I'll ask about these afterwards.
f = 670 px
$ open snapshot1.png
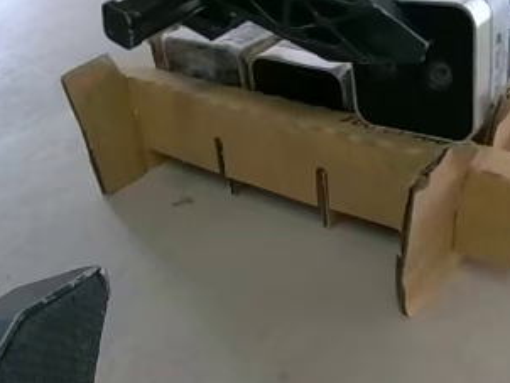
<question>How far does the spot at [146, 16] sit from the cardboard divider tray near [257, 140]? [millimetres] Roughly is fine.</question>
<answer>57</answer>
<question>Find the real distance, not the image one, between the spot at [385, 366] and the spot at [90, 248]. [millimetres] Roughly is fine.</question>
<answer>117</answer>
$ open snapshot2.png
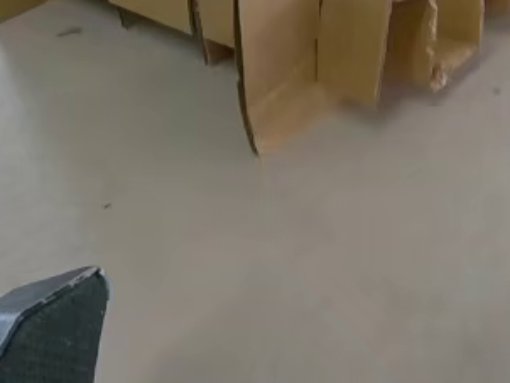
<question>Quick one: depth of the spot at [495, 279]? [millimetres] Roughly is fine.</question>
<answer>134</answer>
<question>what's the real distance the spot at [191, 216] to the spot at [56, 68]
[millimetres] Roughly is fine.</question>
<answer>92</answer>
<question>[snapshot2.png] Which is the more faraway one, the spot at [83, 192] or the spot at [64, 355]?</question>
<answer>spot at [83, 192]</answer>
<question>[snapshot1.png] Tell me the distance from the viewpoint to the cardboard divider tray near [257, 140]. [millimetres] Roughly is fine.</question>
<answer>239</answer>
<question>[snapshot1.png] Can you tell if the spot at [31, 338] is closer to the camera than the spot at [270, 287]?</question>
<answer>Yes.</answer>
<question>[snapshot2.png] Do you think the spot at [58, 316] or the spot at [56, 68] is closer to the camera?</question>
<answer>spot at [58, 316]</answer>
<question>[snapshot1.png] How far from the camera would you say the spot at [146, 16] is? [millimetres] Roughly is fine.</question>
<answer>212</answer>
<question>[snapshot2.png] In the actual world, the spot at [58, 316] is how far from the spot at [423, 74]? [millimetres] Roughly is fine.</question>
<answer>131</answer>
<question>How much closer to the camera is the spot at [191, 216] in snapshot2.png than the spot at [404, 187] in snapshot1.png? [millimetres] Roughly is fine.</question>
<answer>49</answer>
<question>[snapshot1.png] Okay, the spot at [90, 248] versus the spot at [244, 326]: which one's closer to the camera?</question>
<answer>spot at [244, 326]</answer>
